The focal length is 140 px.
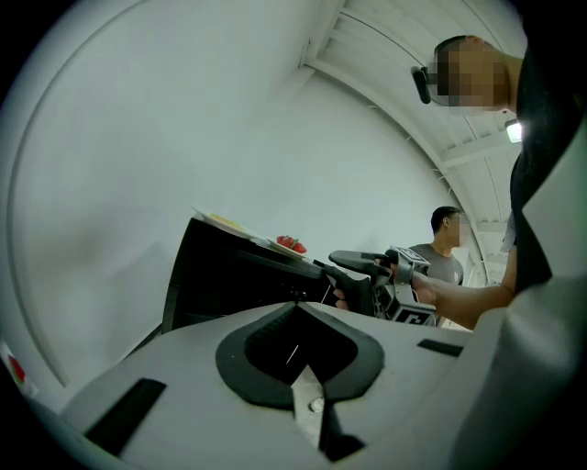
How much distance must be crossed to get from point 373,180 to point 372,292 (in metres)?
1.21

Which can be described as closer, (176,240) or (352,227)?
(176,240)

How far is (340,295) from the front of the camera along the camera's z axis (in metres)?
0.23

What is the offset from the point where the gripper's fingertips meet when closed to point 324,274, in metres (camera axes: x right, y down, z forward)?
(0.075, 0.061, 0.273)

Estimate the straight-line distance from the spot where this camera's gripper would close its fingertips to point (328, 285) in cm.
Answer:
30.6

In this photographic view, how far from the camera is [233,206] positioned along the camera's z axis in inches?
34.73

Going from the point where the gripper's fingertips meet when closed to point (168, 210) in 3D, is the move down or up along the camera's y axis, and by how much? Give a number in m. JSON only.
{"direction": "up", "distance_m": 0.192}

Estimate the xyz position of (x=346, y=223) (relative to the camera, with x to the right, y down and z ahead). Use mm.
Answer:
(405, -83, 1058)

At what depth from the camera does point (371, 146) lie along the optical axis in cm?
110.7

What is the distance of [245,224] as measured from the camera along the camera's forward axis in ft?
2.96

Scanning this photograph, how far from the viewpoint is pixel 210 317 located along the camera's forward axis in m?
0.23

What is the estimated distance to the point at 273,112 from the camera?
2.970 ft

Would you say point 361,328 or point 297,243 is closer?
point 361,328

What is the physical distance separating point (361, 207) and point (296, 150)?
2.303ft

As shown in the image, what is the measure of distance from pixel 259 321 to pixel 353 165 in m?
1.29

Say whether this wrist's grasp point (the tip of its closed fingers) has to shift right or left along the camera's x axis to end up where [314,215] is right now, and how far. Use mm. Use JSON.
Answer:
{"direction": "right", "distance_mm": 132}

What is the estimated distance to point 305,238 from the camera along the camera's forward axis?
1.00 m

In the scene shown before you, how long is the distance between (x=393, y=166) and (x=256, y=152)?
1.32 m

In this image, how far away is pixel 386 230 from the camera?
1.14 meters

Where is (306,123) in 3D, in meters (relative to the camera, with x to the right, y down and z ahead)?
(0.098, -0.925, 0.977)

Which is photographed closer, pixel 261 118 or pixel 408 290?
pixel 408 290

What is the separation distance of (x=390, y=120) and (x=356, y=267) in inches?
78.03

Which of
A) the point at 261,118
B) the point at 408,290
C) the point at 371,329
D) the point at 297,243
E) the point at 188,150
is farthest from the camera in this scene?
the point at 261,118

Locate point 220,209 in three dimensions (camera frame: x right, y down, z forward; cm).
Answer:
(-50.1, -16.3, 86.1)

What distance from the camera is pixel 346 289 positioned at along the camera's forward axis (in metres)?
0.23

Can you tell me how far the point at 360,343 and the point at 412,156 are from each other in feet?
6.76

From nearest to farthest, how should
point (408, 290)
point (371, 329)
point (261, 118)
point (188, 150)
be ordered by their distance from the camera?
point (371, 329), point (408, 290), point (188, 150), point (261, 118)
